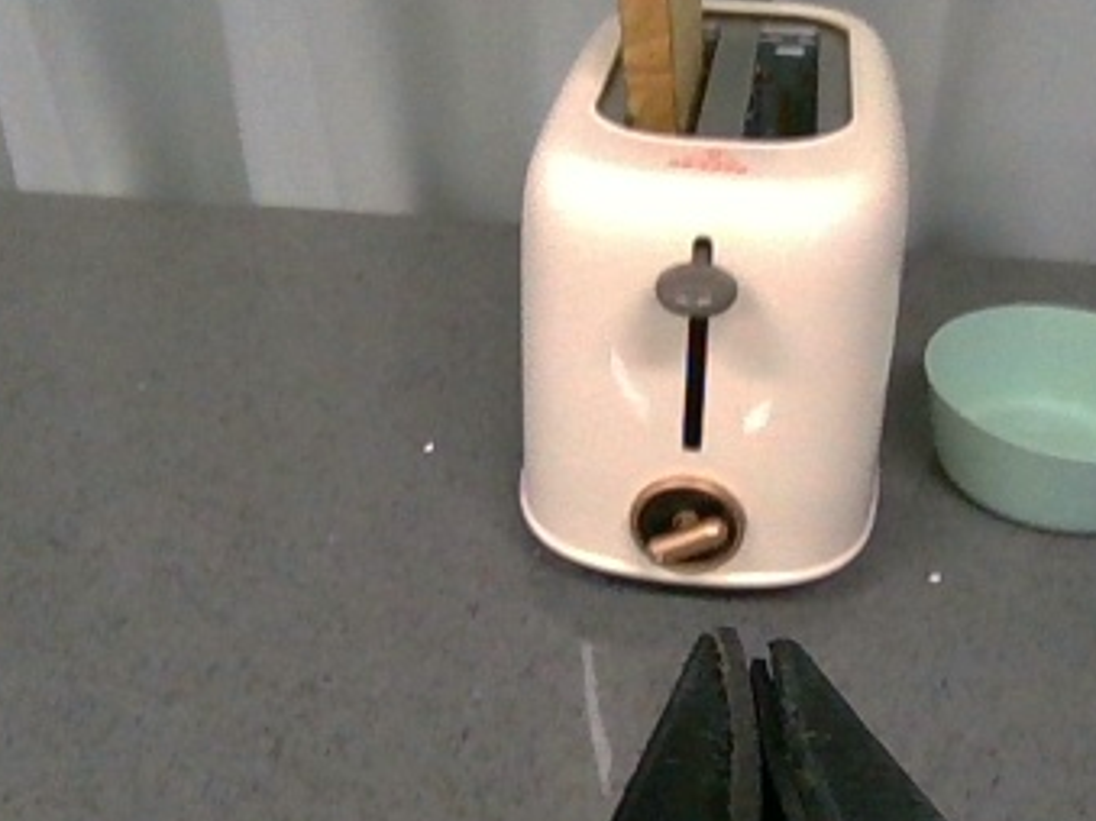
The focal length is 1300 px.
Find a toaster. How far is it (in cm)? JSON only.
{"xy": [712, 269], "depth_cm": 37.7}
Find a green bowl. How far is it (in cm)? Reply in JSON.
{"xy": [1071, 415], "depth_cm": 57.6}
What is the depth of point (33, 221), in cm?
75.4
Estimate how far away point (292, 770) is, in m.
0.396
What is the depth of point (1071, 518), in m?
0.494
